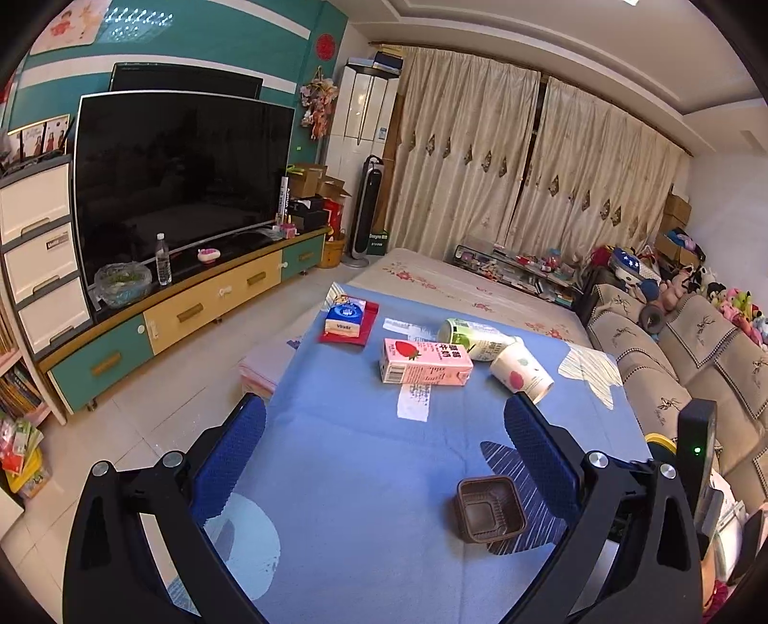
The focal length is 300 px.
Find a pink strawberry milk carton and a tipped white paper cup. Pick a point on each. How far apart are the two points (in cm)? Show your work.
Pink strawberry milk carton: pixel (425, 369), depth ≈ 38.2 cm
Tipped white paper cup: pixel (522, 378), depth ≈ 38.1 cm
Gap across the image ≈ 14.4 cm
Depth gap = 38.2 − 38.1 = 0.1 cm
Total distance = √(gap across the image² + depth gap²) = √(14.4² + 0.1²) = 14.4 cm
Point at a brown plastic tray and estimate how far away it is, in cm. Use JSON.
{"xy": [490, 509], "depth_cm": 24.4}
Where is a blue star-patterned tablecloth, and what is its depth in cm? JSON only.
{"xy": [346, 455], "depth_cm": 28.2}
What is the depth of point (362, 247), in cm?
264.9
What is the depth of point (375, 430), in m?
0.32
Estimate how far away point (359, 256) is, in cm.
266.4
